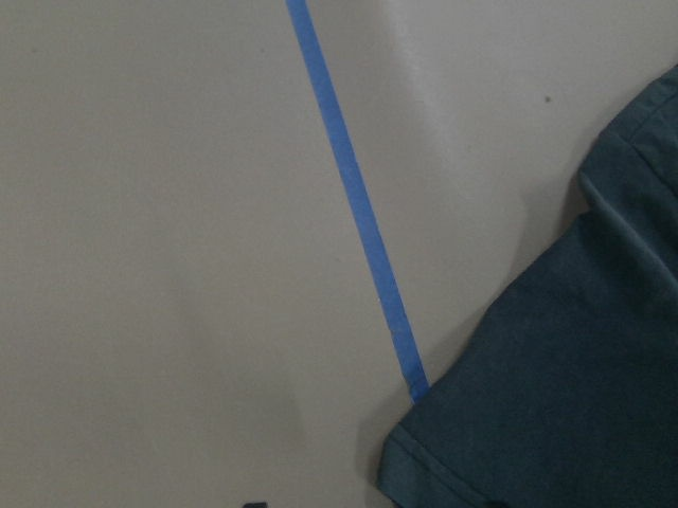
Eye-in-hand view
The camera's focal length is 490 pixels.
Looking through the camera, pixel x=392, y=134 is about 9.8 inches away.
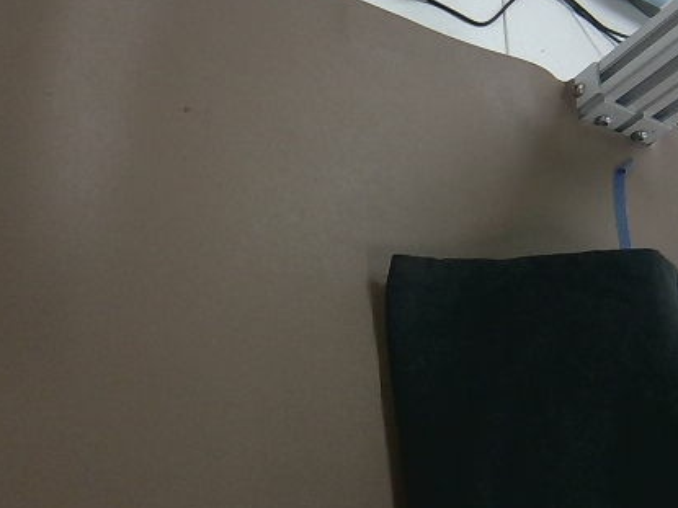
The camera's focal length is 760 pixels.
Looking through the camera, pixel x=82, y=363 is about 11.6 inches away.
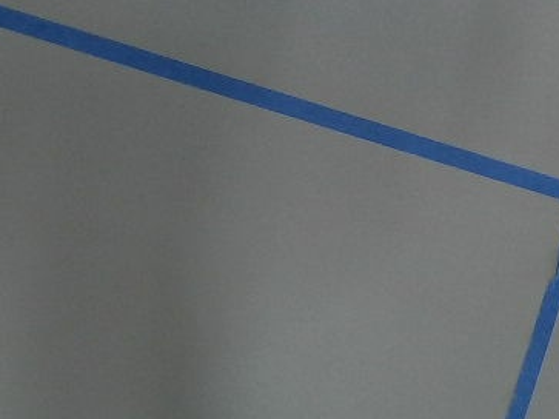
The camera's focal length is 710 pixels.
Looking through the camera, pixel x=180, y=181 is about 14.0 inches away.
